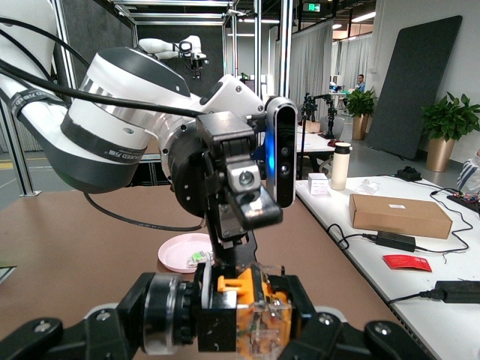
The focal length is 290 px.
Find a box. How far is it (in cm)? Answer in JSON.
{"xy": [317, 180], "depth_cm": 132.2}
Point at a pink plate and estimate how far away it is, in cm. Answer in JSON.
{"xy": [178, 249], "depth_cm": 84.8}
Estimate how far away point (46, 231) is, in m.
0.965
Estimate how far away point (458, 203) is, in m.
1.203
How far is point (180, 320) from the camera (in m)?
0.121
